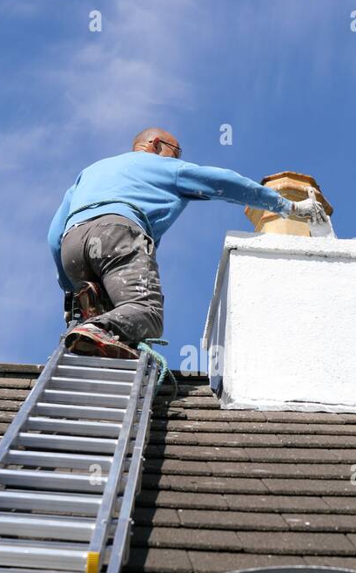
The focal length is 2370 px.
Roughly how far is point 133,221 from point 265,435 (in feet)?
6.63

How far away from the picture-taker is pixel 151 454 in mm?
9951

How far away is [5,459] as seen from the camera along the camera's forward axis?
27.3 ft

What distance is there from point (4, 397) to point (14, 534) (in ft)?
14.5

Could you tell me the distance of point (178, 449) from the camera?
33.3 ft

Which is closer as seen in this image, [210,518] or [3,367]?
[210,518]

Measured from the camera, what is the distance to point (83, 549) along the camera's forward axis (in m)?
7.16

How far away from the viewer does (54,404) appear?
31.6 feet

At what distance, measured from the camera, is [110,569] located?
6666mm

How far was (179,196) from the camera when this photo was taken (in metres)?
13.0

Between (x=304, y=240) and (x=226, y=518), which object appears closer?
(x=226, y=518)

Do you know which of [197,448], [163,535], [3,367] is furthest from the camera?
[3,367]

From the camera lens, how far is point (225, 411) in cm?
1154

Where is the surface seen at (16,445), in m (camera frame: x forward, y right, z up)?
(8.75, -0.60, -0.58)

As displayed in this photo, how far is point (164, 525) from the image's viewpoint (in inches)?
331

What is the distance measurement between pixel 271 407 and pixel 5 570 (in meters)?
5.03

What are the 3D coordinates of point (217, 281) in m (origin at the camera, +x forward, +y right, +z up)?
(13.45, 0.22, 0.03)

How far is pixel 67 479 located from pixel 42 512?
0.39 meters

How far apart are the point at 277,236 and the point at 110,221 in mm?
1001

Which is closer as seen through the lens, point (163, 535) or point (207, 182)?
point (163, 535)

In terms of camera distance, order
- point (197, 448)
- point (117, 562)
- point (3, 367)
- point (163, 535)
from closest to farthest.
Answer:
point (117, 562)
point (163, 535)
point (197, 448)
point (3, 367)

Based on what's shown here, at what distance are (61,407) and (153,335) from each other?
213 cm

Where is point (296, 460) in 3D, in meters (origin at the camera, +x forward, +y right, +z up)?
(10.04, 0.50, -0.74)
